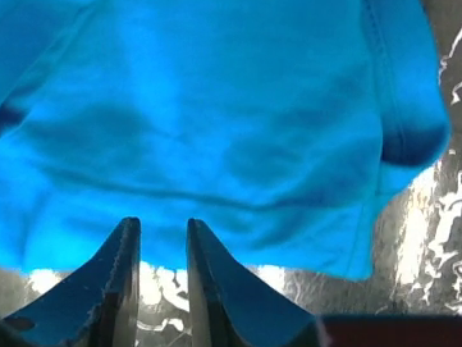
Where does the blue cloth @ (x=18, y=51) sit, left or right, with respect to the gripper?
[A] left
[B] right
[A]
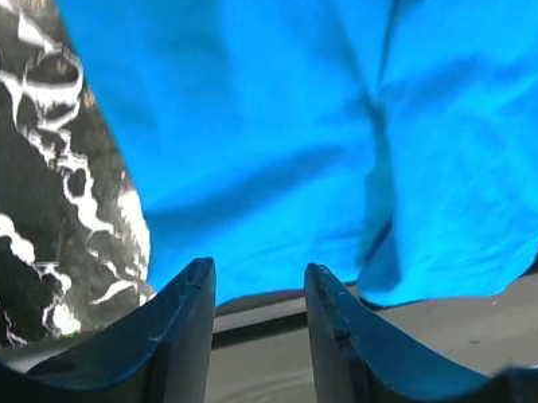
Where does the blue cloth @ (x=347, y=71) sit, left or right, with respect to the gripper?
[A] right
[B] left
[A]
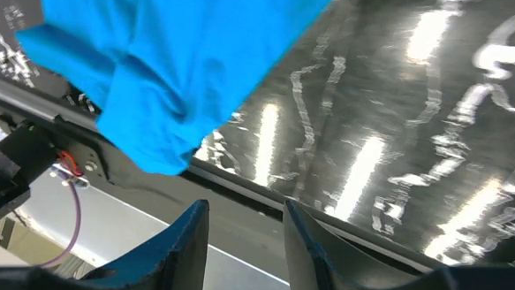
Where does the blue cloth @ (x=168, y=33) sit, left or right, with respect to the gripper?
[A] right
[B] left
[B]
